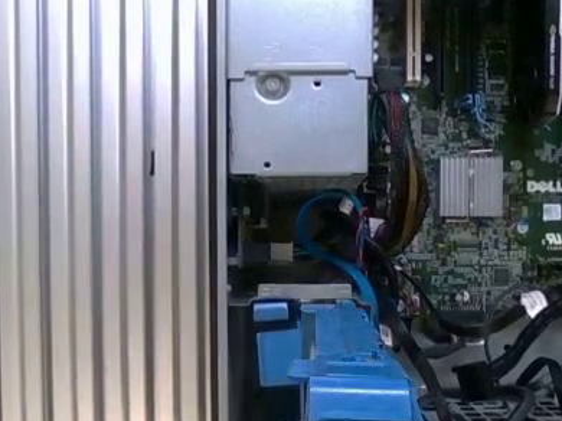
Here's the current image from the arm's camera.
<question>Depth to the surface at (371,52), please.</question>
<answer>Somewhere near 10.3 inches.</answer>
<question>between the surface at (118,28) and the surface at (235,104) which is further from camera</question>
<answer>the surface at (118,28)</answer>
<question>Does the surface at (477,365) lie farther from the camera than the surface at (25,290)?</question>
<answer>no</answer>
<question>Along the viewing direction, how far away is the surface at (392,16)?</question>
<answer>It's roughly 15.9 inches from the lens.</answer>
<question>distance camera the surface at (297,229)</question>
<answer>That's 13.2 inches.</answer>
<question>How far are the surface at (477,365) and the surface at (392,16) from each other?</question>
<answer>approx 10.7 inches</answer>
